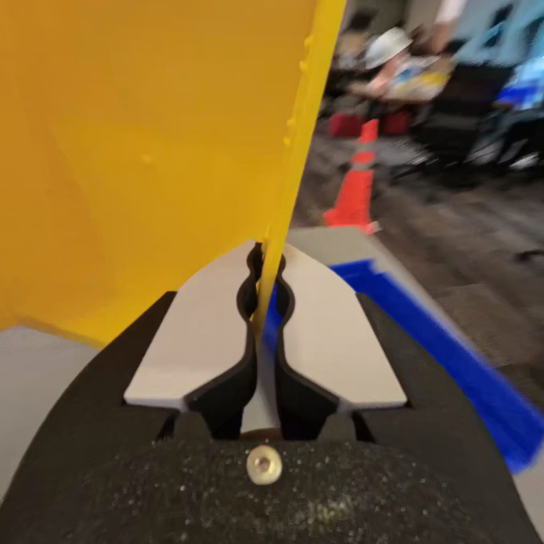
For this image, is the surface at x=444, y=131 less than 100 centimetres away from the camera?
no
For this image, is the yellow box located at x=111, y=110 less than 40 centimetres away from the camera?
yes
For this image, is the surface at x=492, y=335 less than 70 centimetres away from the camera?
no
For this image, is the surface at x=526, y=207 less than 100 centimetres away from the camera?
no
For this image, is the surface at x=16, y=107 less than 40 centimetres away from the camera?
yes
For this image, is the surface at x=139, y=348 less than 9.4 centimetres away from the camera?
yes
